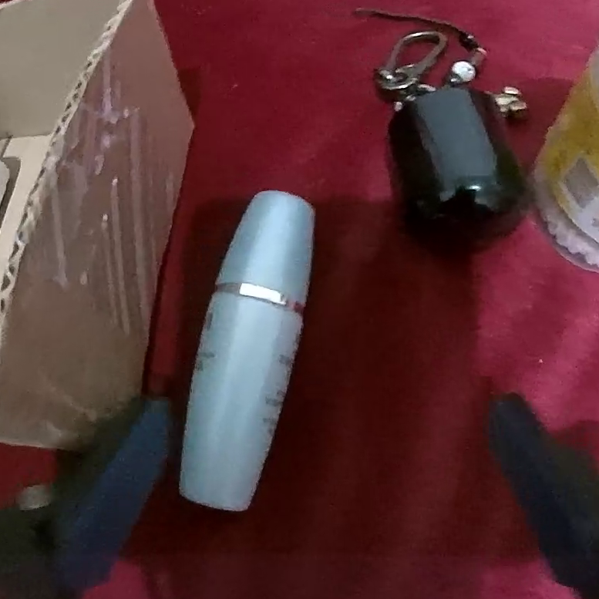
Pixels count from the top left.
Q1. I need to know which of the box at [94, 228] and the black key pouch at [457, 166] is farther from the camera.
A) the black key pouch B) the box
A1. A) the black key pouch

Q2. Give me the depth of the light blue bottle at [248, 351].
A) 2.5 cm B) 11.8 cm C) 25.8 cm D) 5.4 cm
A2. B) 11.8 cm

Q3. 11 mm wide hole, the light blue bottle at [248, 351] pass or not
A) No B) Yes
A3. A) No

